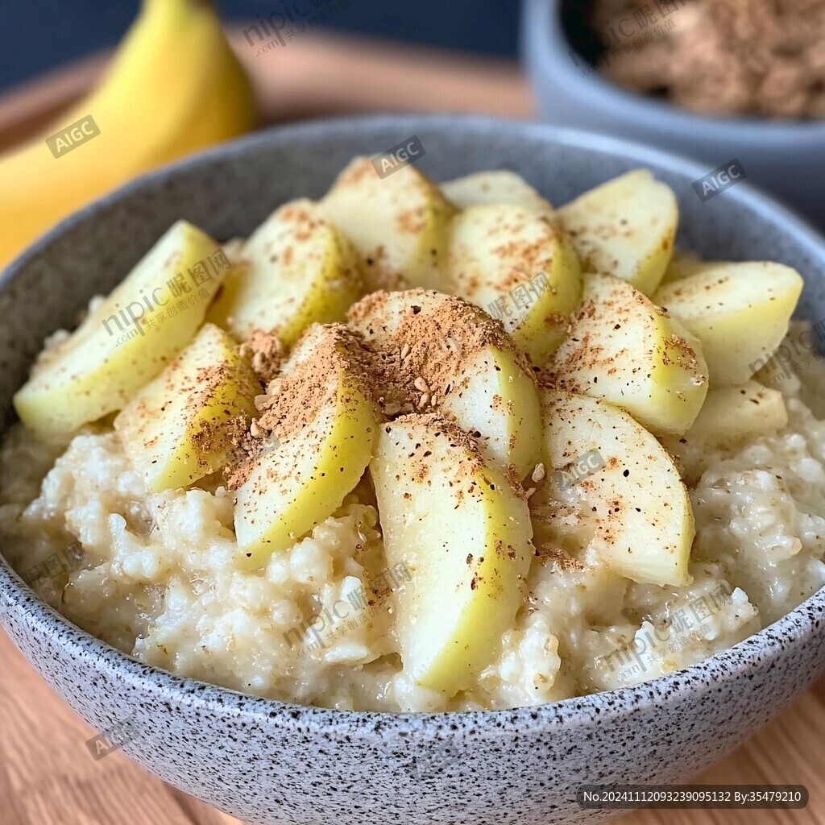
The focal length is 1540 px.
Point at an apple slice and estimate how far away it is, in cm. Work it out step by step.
Position in the image: (449, 547)
Edge pixels: (432, 413), (469, 686)
Span in pixels = √((469 - 432)² + (686 - 413)²) = 275 px
True span ≈ 5.0 cm
Depth = focal length · true span / span in pixels = 1540 · 5.0 / 275 = 28.0 cm
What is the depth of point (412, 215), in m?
0.337
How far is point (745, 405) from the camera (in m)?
0.308
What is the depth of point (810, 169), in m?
0.407
